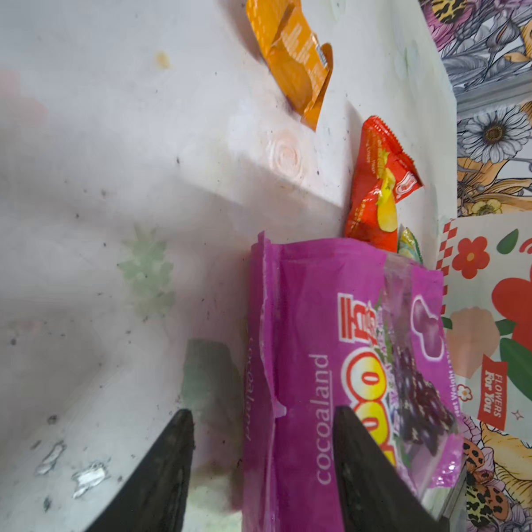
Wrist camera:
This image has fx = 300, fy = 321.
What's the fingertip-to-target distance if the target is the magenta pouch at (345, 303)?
about 0.052 m
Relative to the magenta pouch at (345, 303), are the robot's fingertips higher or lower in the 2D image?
lower
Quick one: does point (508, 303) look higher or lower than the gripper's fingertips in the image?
higher
